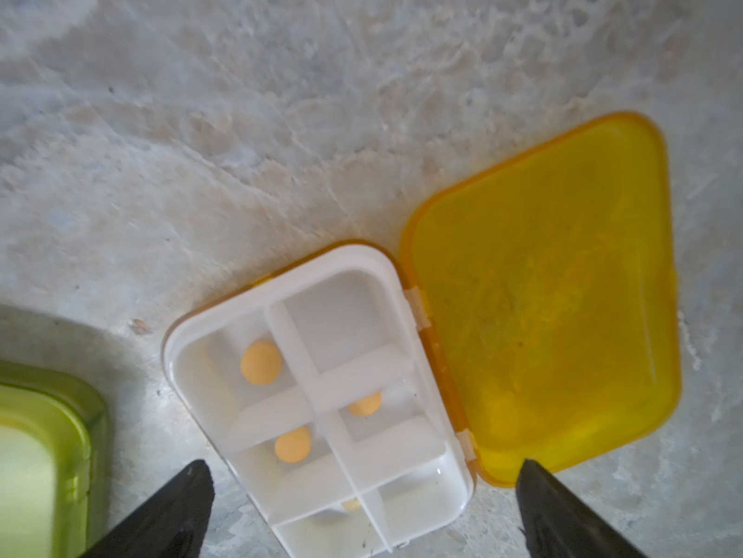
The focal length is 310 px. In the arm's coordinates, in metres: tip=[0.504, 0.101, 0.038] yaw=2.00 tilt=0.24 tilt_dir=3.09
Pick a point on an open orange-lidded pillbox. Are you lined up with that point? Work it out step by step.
Open orange-lidded pillbox: at (310, 401)
Where the gripper would land: (354, 434)
Error right in the image ~ -0.015 m
Error up in the image ~ 0.012 m
Image right, in the arm's axes = (cos(yaw), sin(yaw)) = (cos(2.00), sin(2.00)) = (-0.416, 0.909)
Image up, in the arm's axes = (-sin(yaw), cos(yaw)) = (-0.909, -0.416)
Move = error right * image right + error up * image up = -0.015 * (-0.416, 0.909) + 0.012 * (-0.909, -0.416) = (-0.005, -0.019) m
Goal = tip + move = (0.504, 0.101) + (-0.005, -0.019) = (0.499, 0.082) m
Distance to move = sqrt((-0.005)**2 + (-0.019)**2) = 0.01965 m
Lined up (within 0.02 m)? 0.01965 < 0.02, so yes
